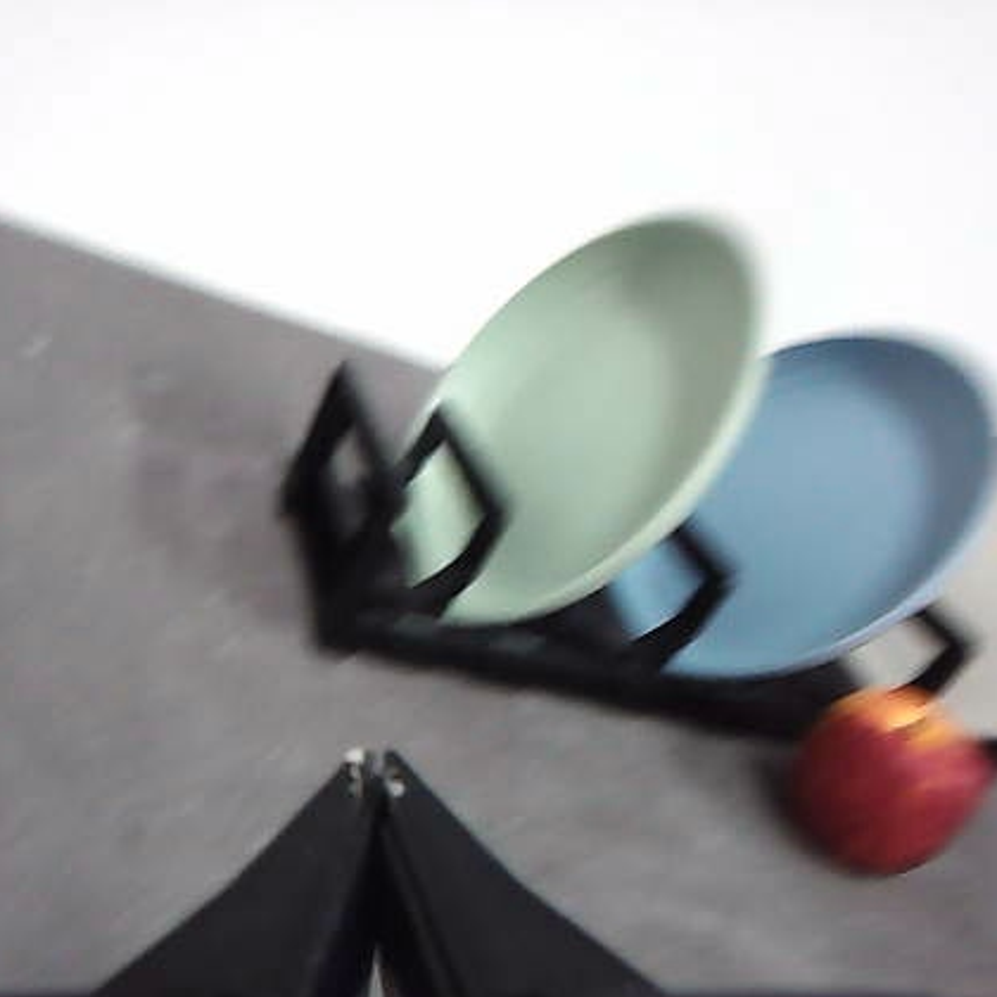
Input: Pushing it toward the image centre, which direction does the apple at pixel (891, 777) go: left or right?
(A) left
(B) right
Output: (A) left
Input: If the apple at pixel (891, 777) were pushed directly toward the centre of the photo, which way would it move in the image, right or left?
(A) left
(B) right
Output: (A) left
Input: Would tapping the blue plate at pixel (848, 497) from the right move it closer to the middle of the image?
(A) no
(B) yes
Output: (B) yes
